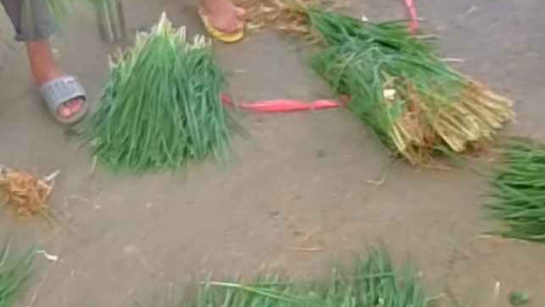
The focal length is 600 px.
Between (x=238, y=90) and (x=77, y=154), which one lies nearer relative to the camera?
(x=77, y=154)

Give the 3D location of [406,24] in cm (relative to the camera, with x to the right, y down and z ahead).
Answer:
(37.0, -36.3, 177.9)

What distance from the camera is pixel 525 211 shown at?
1214mm

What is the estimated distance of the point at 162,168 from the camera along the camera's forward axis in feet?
4.338

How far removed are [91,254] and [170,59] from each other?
1.811 feet

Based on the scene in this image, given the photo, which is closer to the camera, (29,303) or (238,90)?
(29,303)

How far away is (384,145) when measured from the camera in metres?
1.376

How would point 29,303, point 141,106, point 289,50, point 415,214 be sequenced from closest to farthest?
1. point 29,303
2. point 415,214
3. point 141,106
4. point 289,50

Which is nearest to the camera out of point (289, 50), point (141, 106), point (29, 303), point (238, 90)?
point (29, 303)

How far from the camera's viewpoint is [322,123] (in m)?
1.448

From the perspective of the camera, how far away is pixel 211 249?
3.811ft

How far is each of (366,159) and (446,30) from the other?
0.586 metres

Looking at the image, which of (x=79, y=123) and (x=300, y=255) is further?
(x=79, y=123)

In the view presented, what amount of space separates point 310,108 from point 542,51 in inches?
24.81

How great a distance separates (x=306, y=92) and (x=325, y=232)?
17.71 inches

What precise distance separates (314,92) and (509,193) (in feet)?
1.643

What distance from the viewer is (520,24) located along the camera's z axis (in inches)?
69.01

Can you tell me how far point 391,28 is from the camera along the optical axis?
1.764 metres

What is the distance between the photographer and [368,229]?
1.196 m

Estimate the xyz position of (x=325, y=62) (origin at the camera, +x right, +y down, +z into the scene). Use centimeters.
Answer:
(13.2, -23.7, 160.5)

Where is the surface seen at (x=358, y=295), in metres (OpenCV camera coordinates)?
(0.144, 0.245, 1.078)

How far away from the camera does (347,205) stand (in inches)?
49.05

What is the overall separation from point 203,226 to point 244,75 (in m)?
0.529
